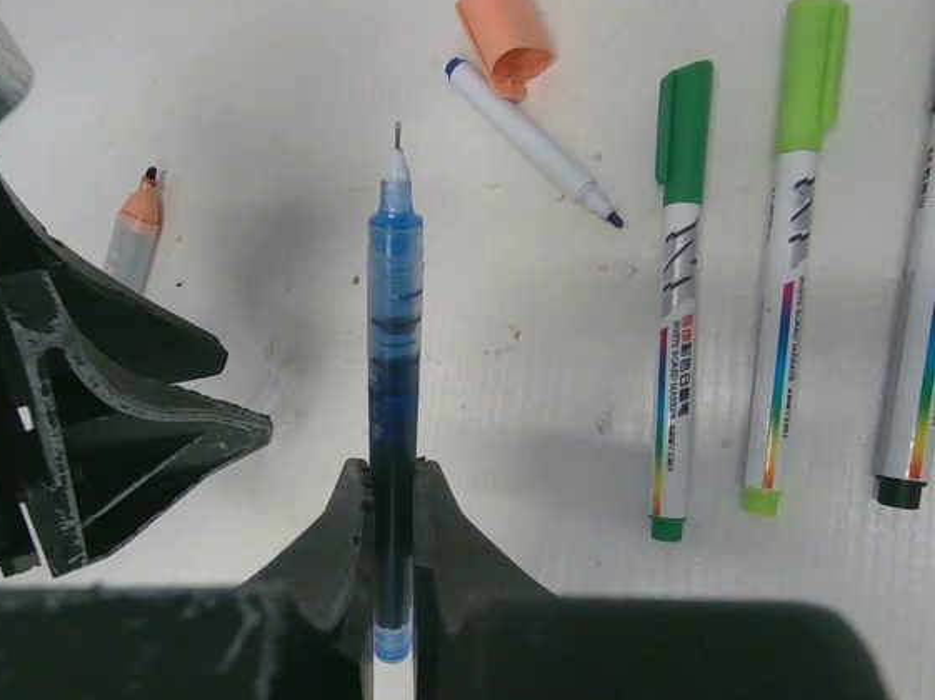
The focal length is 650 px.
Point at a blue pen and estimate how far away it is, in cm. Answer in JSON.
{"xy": [395, 227], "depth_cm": 10.2}
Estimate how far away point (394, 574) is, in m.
0.13
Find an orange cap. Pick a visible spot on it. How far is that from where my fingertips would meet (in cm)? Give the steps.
Where the fingertips would meet: at (397, 476), depth ≈ 14.9 cm
Orange cap: at (507, 32), depth ≈ 20.5 cm
Ahead = object depth − fingertip depth = 20.5 − 14.9 = 5.6 cm
Right of the fingertips ≈ 3.4 cm
Down from the fingertips ≈ -13.5 cm
Distance = √(ahead² + right² + down²) = √(5.6² + 3.4² + (-13.5)²) = 15.0 cm
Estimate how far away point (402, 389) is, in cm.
11.5
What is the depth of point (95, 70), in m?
0.35
